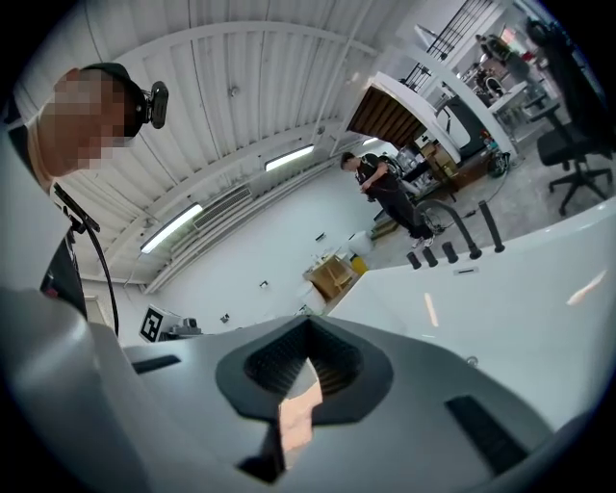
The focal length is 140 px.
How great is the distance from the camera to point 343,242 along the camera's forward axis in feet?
12.277

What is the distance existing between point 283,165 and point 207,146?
1877 millimetres

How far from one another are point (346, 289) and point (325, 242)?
5.058 ft

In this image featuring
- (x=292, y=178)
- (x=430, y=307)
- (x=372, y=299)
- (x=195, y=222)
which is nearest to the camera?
(x=430, y=307)

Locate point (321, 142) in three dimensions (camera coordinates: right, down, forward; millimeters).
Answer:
(308, -2456, 3132)

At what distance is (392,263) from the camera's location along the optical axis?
6.668 feet

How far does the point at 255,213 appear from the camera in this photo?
10.800 feet

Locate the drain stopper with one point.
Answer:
(471, 362)

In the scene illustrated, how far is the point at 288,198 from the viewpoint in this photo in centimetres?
371.1

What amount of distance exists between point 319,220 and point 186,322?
3.644 meters

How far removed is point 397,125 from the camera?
3028 mm

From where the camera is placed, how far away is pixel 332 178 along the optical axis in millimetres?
4253

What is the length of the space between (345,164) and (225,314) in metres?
3.434

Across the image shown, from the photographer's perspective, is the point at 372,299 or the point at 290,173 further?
the point at 290,173

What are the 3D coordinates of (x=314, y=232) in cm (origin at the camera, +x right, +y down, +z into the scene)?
(12.5, -26.8, 362.7)

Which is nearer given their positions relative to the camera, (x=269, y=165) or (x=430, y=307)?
(x=430, y=307)

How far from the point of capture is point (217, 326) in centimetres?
248.6

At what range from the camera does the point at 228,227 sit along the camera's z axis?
112.07 inches
